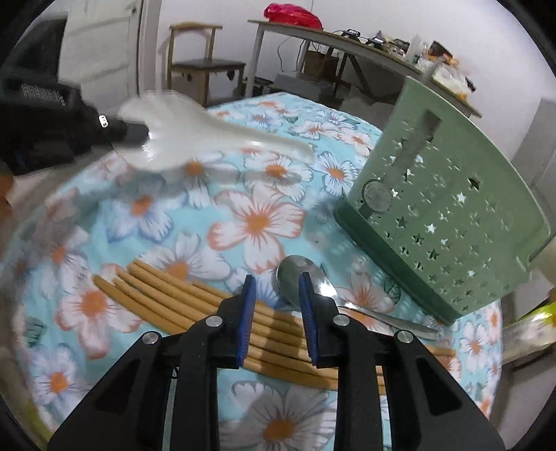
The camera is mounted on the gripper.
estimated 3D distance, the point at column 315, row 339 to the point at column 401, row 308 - 12.3 centimeters
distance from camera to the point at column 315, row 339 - 7.1 centimeters
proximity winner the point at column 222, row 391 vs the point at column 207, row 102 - the point at column 222, row 391
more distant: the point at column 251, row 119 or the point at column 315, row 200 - the point at column 251, row 119
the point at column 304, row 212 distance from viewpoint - 18.1 centimeters
